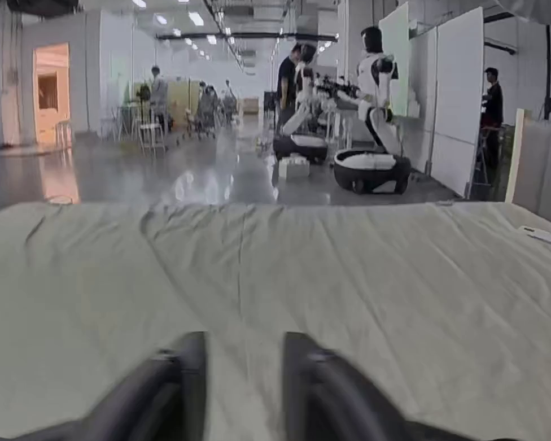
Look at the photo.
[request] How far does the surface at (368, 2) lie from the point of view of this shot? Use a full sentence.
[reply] The surface at (368, 2) lies at roughly 5.02 meters from the camera.
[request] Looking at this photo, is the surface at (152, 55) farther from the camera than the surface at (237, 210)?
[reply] yes
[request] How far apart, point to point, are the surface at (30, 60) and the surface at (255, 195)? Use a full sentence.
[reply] Going straight from the surface at (30, 60) to the surface at (255, 195) covers 6.78 meters.
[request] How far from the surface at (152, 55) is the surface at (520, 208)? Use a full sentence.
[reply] Taking depth into account, the surface at (520, 208) and the surface at (152, 55) are 7.79 meters apart.
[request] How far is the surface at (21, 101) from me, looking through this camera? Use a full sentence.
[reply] Looking through the camera, the surface at (21, 101) is about 5.52 meters away.
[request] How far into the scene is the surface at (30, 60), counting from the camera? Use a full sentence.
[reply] The camera sees the surface at (30, 60) at a depth of 5.28 meters.
